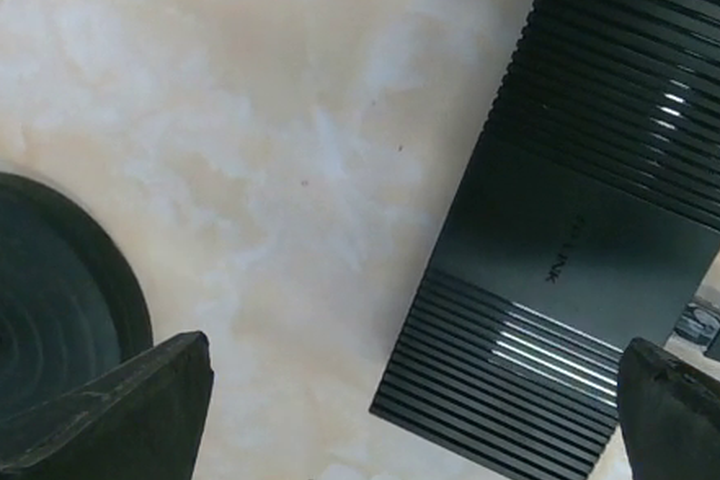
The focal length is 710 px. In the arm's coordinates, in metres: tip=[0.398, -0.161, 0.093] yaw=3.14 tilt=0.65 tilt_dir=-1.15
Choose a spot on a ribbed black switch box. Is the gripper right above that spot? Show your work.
Ribbed black switch box: at (666, 69)
Going straight down, the gripper lands at: (455, 294)
Gap right in the image ≈ 0.048 m
Gap up in the image ≈ 0.058 m
Image right, in the arm's axes = (cos(yaw), sin(yaw)) = (cos(3.14), sin(3.14)) = (-1.000, 0.002)
Image up, in the arm's axes = (-sin(yaw), cos(yaw)) = (-0.002, -1.000)
Move = gap right × image right + gap up × image up = 0.048 × (-1.000, 0.002) + 0.058 × (-0.002, -1.000) = (-0.048, -0.058) m
Goal = tip + move = (0.398, -0.161) + (-0.048, -0.058) = (0.350, -0.219) m
Distance to move = √((-0.048)² + (-0.058)²) = 0.075 m
Lined up (within 0.02 m)? 0.075 ≥ 0.02, so no
